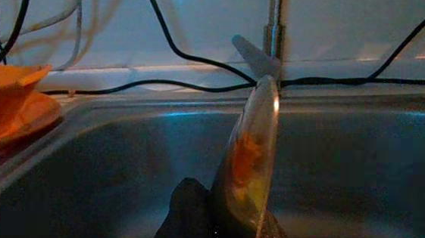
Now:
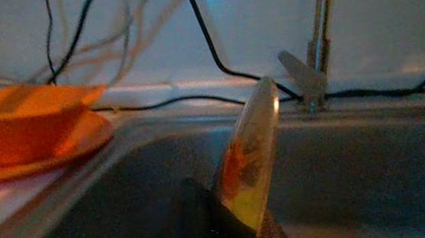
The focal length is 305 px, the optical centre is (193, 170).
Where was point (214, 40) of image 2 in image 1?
[172, 22]
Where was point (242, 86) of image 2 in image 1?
[200, 71]
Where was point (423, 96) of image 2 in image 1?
[377, 85]
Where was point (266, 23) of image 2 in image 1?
[223, 6]
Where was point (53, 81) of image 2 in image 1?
[3, 61]
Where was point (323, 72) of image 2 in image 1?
[279, 59]
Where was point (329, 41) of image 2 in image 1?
[284, 27]
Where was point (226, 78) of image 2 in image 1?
[183, 62]
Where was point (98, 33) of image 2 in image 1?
[49, 11]
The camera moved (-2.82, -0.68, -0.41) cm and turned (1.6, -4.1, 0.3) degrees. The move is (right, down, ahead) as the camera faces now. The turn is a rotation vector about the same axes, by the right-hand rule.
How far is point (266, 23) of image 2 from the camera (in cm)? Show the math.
Same point in image 1: (223, 6)
Lens distortion: small
Without the rotation = (223, 6) rotated by (-1.6, 4.1, -0.3) degrees = (244, 15)
Parallax in x = 244 - 266 = -22 px
Pixels from centre = 244 - 193 = 51 px
Depth = (focal length * move right - pixels from centre * move ahead) / parallax = (305 * (-2.82) - 51 * (-0.41)) / (-22) = (-860.1 - (-20.91)) / (-22) = -839.19 / (-22) = 38.1 cm
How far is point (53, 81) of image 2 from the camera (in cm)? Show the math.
Same point in image 1: (3, 61)
Lens distortion: small
Without the rotation = (3, 61) rotated by (-1.6, 4.1, -0.3) degrees = (33, 76)
Parallax in x = 33 - 53 = -20 px
Pixels from centre = 33 - 193 = -160 px
Depth = (focal length * move right - pixels from centre * move ahead) / parallax = (305 * (-2.82) - (-160) * (-0.41)) / (-20) = (-860.1 - 65.6) / (-20) = -925.7 / (-20) = 46.3 cm
